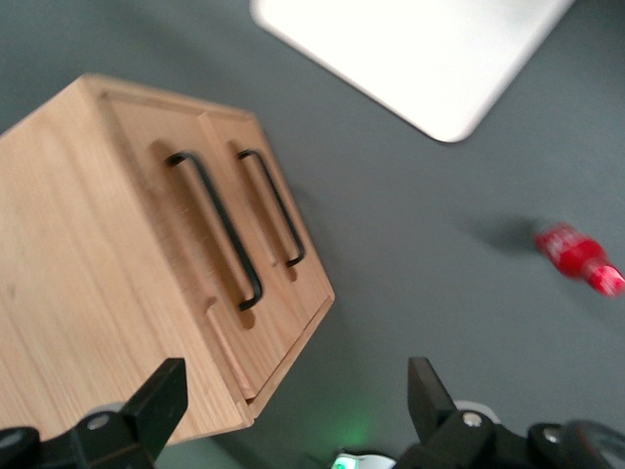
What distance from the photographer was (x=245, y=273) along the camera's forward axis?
0.380 meters

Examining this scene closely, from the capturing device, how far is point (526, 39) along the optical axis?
0.490m

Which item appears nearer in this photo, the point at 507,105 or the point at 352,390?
the point at 507,105

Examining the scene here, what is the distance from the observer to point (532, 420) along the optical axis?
595 millimetres

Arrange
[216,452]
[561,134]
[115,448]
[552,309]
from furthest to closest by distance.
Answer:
1. [216,452]
2. [552,309]
3. [561,134]
4. [115,448]

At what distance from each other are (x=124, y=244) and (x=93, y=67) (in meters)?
0.543

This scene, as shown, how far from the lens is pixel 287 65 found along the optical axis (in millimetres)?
591

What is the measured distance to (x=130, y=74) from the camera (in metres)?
0.670

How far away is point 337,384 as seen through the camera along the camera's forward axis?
0.681m

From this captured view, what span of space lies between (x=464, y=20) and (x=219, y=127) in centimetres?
36.2

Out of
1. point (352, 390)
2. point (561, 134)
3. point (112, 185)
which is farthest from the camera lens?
point (352, 390)

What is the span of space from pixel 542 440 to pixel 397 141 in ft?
1.709

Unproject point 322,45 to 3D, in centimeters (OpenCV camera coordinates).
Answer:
(0.9, -28.7, 56.7)

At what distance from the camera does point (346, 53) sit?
56.0 centimetres

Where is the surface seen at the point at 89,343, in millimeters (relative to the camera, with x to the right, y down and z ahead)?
(-218, 104, 357)

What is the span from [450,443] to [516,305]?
0.555 metres

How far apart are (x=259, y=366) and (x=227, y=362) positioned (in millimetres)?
44

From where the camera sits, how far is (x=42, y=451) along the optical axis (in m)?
0.094

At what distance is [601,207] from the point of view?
50.6 cm

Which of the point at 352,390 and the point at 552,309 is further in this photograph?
the point at 352,390

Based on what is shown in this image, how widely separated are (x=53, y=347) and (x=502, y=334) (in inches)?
23.25

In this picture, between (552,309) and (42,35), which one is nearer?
(552,309)

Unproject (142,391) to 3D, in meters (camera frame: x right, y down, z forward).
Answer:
(-0.054, 0.048, 0.115)
